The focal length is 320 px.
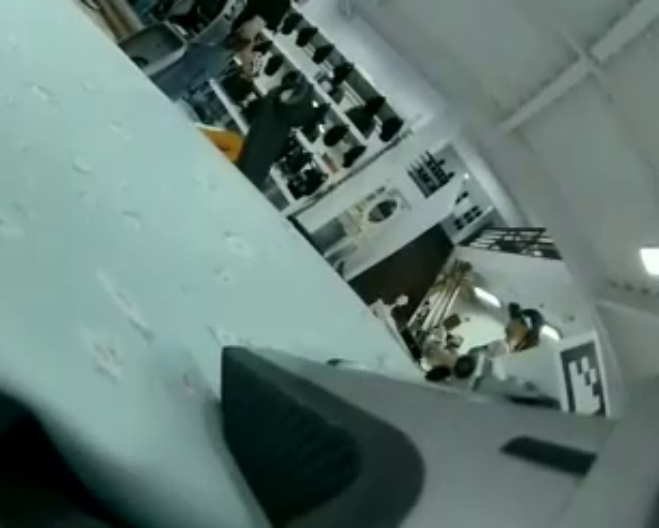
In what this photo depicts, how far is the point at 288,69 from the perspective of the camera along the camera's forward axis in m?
2.855

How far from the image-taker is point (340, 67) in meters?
2.810

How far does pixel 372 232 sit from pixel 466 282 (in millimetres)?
2943

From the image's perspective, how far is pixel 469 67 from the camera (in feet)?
10.588

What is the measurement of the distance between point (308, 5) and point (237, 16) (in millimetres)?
7412

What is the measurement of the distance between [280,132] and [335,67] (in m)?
2.165

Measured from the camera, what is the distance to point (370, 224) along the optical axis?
6.254 meters

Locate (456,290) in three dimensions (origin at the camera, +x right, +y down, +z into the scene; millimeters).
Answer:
(2852, 639, 7804)

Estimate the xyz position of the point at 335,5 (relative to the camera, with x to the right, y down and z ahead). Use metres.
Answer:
(0.666, -6.288, 6.795)

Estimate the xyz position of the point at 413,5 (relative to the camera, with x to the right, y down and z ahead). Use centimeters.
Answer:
(114.8, -269.0, 303.9)

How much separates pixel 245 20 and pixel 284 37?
5.941ft

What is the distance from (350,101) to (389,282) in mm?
4703

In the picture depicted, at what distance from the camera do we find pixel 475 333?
767.7 cm

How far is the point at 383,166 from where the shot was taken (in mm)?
3499

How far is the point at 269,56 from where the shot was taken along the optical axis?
9.267ft

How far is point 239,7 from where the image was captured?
1216mm

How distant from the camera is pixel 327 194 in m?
3.505
